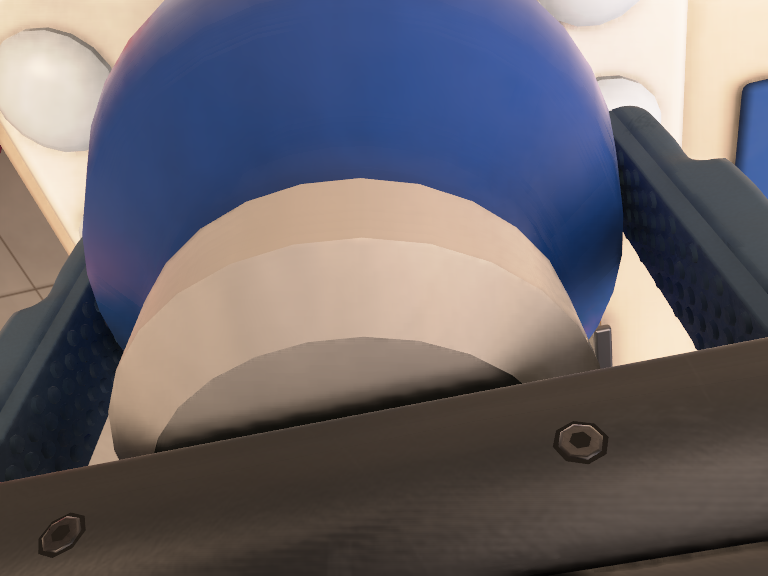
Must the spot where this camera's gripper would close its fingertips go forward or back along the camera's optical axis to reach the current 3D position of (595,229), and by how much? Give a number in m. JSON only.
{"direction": "back", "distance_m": 0.041}

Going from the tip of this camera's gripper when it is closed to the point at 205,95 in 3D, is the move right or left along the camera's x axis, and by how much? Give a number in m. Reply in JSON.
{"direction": "left", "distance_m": 0.020}

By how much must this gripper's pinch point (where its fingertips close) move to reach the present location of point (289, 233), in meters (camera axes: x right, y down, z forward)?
(-0.005, 0.013, -0.079)

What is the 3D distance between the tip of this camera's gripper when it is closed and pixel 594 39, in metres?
0.18

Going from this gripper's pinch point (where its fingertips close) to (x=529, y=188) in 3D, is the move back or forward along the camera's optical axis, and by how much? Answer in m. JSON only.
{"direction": "back", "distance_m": 0.052}

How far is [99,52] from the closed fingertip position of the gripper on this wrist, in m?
0.18

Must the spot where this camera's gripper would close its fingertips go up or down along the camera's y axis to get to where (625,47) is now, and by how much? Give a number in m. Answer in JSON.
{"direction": "up", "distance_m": 0.083}

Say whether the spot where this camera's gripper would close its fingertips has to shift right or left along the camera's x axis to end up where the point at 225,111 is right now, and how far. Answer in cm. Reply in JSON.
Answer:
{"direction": "left", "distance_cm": 1.7}

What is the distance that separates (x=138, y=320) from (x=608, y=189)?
76 millimetres

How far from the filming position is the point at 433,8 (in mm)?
94

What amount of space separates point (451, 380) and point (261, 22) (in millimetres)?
57

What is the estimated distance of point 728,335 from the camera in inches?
3.65

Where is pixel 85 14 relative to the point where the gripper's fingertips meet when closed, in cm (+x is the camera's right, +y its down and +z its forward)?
(-11.3, -9.0, 11.0)

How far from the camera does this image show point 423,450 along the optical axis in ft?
0.20

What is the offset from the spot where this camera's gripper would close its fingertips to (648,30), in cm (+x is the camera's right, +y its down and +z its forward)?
(11.5, -8.9, 12.3)

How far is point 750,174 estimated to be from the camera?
327 mm

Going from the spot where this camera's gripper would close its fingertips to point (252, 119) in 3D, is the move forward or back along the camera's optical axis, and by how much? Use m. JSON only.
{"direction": "back", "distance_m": 0.059}

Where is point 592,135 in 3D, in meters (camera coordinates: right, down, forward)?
(0.033, -0.024, 0.105)

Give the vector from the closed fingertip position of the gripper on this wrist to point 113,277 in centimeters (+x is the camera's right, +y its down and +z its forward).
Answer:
(-4.0, 1.7, -4.0)

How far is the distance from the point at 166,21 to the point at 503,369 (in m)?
0.08
